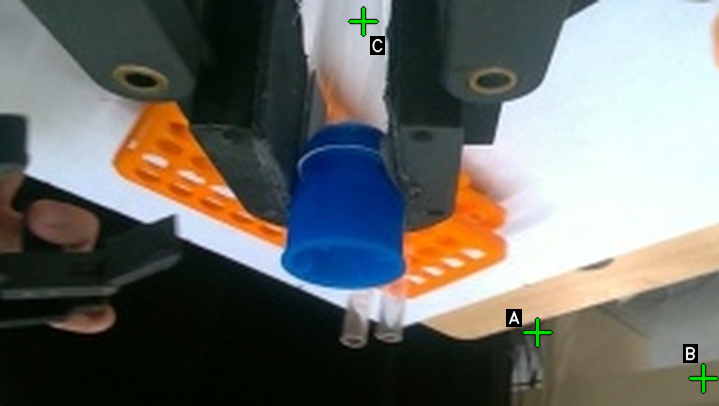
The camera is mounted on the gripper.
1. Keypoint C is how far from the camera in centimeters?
10.1 centimetres, roughly.
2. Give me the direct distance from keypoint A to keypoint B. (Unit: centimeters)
About 51.0 centimetres apart.
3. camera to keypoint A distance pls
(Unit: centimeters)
Maybe 193.2 centimetres.
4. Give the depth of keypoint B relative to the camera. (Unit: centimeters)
I'd estimate 153.5 centimetres.
